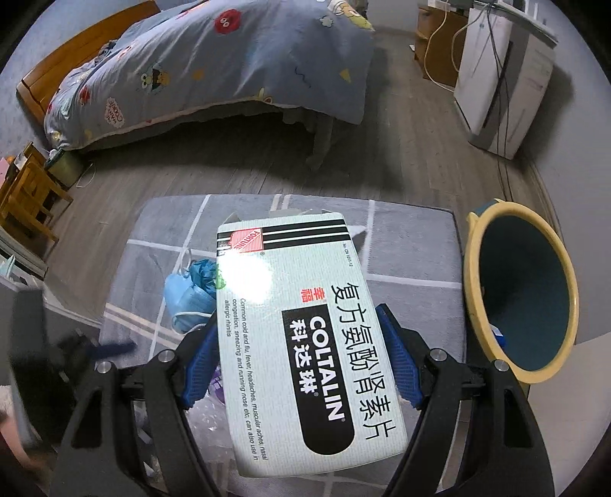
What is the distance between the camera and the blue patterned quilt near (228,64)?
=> ~43.9 cm
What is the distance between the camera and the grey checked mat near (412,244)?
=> ~27.2 cm
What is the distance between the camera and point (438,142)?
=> ~68.7 cm
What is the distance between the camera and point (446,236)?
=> ~26.9 cm
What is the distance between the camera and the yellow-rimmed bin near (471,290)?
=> ~20.5 cm
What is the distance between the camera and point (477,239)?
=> ~22.8 cm
